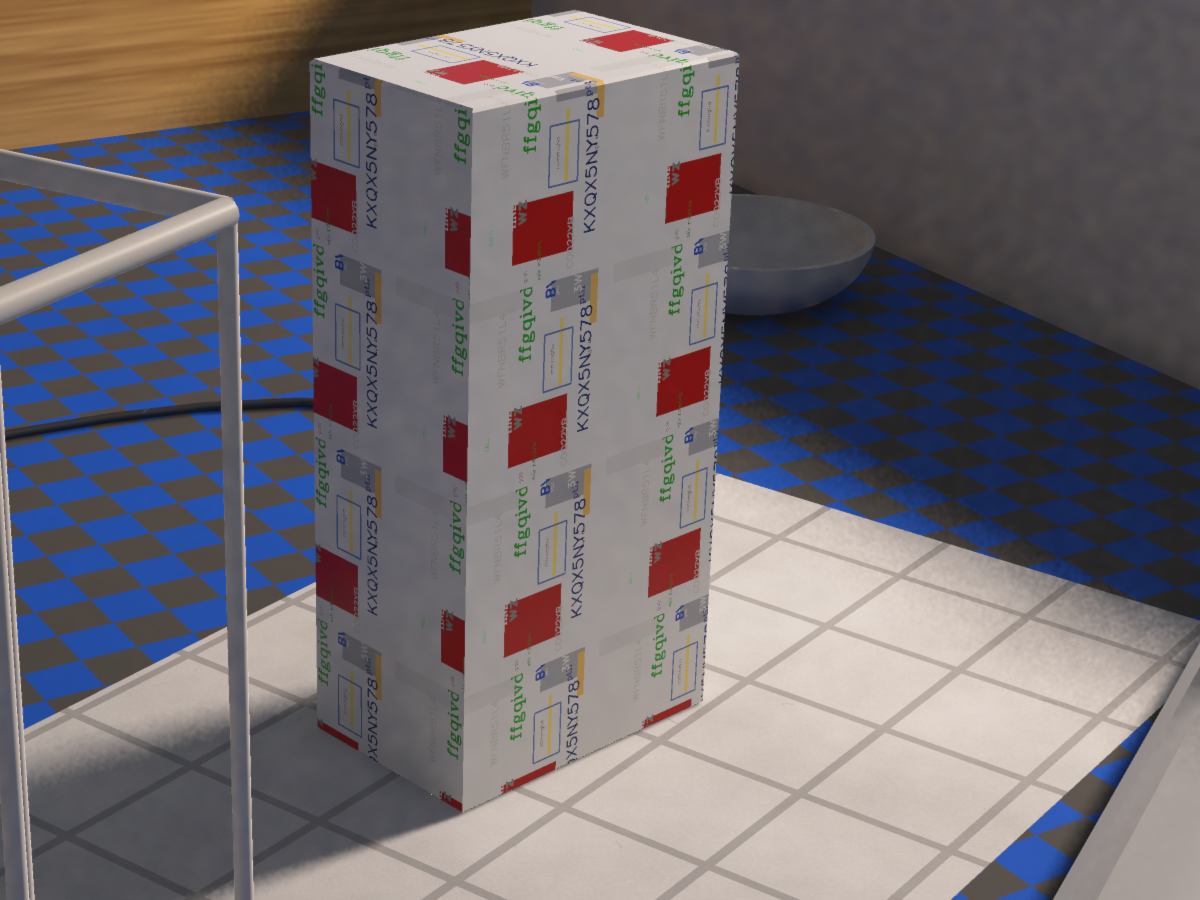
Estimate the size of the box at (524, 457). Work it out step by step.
Real span ≈ 19.4 cm
Edges: (524, 19), (524, 783)
Span in pixels = 783 − 19 = 764 px
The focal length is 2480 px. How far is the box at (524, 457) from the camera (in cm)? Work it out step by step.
Depth = focal length × real span / span in pixels = 2480 × 19.4 / 764 = 63.0 cm
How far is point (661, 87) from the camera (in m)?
0.594
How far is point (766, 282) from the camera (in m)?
0.940
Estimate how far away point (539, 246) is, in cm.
58.1
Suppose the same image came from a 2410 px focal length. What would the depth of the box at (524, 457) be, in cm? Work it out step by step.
Depth = focal length × real span / span in pixels = 2410 × 19.4 / 764 = 61.2 cm
